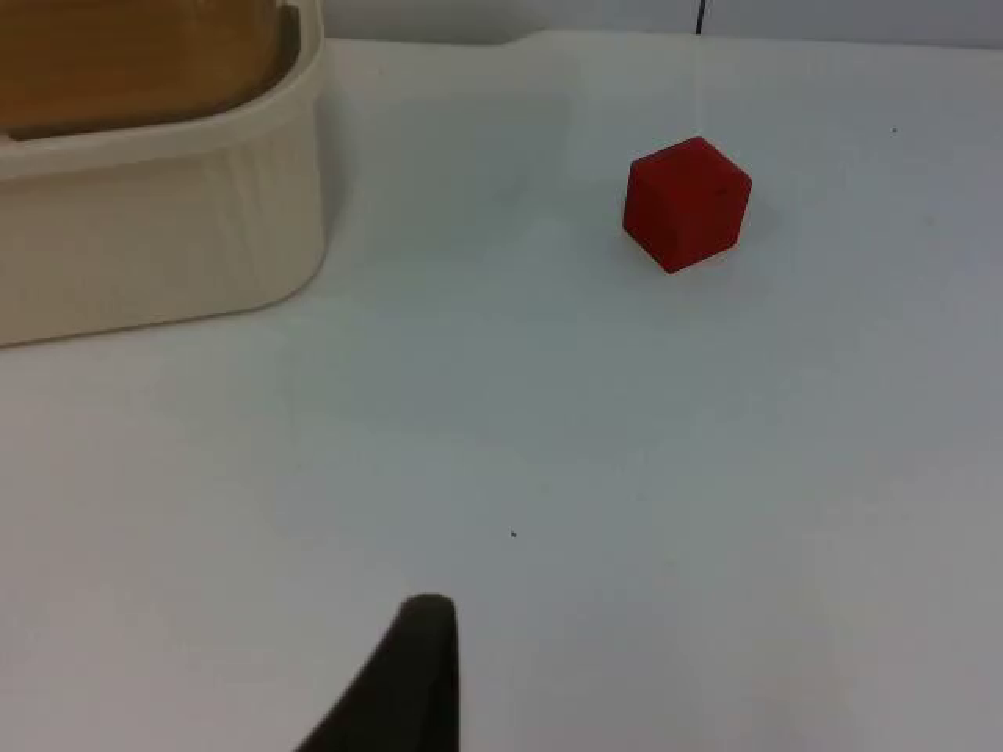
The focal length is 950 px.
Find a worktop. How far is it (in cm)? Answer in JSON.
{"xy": [627, 472], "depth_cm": 47.4}
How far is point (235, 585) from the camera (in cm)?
43.3
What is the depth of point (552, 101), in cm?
68.9
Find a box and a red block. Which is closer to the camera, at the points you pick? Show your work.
Box: at (159, 220), depth ≈ 47.1 cm
Red block: at (688, 202), depth ≈ 53.5 cm
Depths: 47.1 < 53.5
Closer: box
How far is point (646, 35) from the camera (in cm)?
74.8
